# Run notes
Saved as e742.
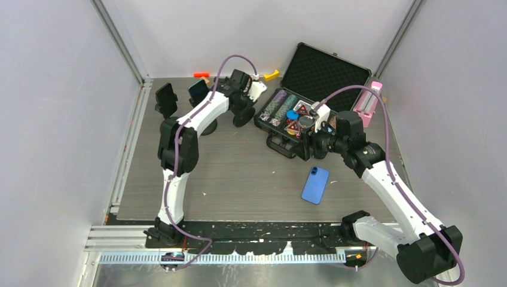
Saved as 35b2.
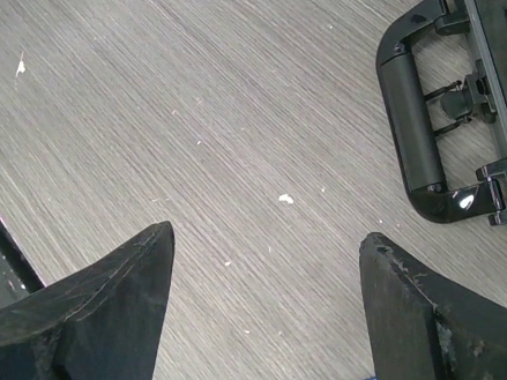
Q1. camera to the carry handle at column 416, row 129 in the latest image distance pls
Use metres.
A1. about 0.311 m

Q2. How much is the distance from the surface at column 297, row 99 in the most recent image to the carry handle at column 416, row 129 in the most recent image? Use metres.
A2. about 0.094 m

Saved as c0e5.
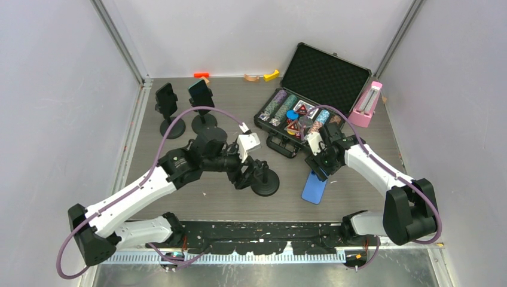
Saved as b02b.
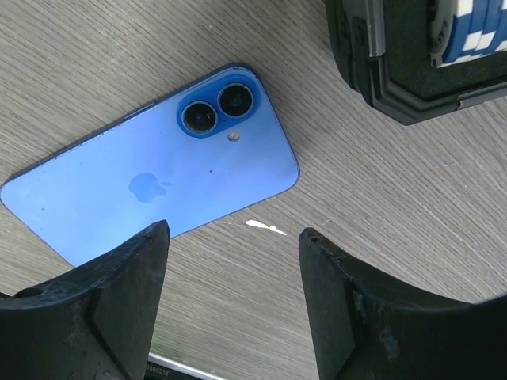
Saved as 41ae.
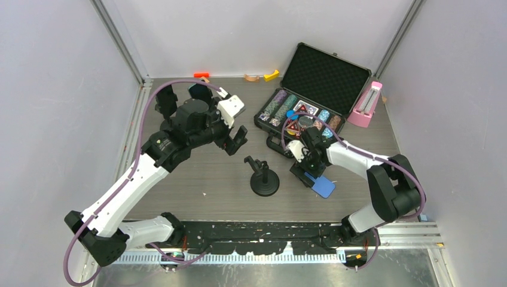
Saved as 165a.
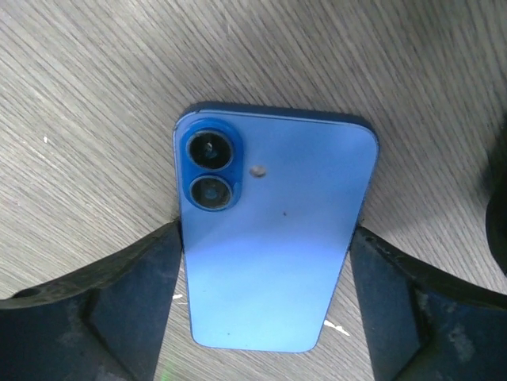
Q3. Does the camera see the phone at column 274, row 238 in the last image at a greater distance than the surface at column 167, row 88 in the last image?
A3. yes

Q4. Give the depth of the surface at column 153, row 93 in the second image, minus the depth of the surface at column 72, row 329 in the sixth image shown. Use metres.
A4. 0.339 m

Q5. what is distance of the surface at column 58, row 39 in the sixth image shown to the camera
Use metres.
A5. about 0.107 m

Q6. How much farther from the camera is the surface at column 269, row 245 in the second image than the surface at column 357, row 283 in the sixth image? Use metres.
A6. 0.223 m

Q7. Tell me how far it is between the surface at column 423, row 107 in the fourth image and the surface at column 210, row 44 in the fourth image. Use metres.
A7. about 0.088 m

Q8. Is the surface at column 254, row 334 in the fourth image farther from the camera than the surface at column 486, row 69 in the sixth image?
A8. yes

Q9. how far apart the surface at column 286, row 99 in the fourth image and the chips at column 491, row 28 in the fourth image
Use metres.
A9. about 0.087 m

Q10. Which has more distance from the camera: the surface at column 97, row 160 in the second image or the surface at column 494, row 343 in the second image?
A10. the surface at column 97, row 160 in the second image

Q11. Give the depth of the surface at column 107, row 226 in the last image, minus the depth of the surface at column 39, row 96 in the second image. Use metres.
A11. -0.292 m

